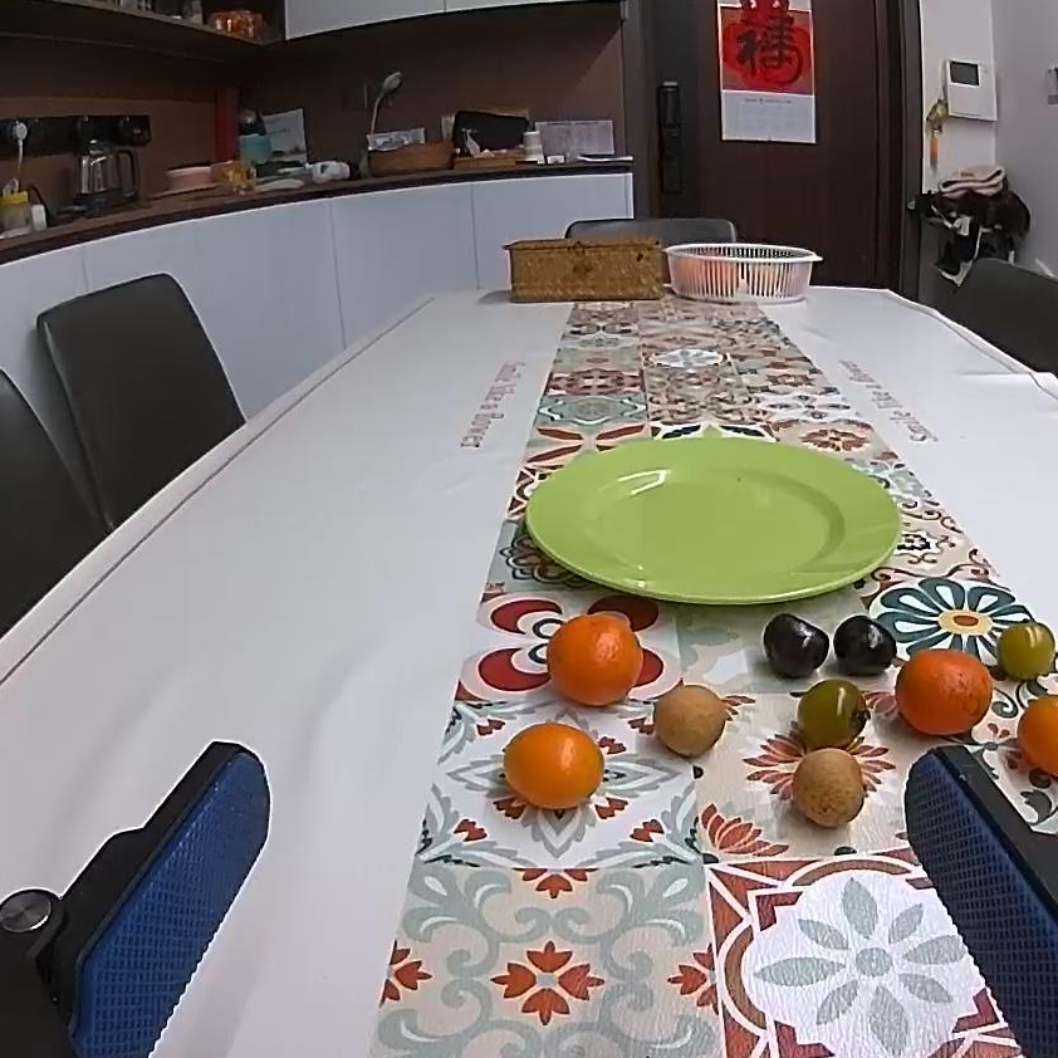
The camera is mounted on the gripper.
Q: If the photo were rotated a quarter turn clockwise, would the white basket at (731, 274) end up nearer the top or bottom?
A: bottom
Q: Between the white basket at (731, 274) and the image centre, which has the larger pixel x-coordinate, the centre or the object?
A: the object
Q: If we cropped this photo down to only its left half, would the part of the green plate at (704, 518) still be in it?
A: no
